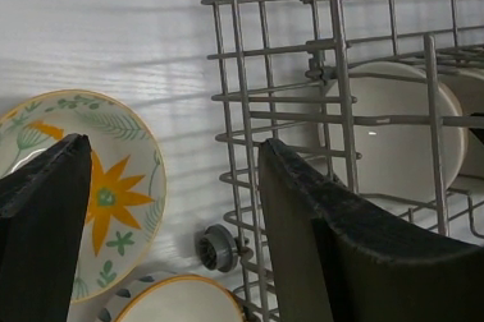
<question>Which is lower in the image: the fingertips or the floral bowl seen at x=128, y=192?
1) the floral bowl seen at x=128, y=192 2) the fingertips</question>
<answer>1</answer>
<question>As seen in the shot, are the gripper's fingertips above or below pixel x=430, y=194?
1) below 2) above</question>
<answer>2</answer>
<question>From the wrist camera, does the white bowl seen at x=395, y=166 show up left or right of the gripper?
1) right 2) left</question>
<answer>1</answer>
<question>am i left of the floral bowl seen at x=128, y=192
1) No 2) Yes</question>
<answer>1</answer>
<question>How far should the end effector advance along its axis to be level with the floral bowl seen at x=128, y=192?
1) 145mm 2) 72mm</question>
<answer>2</answer>
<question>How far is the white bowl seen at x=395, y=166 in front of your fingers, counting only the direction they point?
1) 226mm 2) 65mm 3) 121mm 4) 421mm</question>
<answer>3</answer>
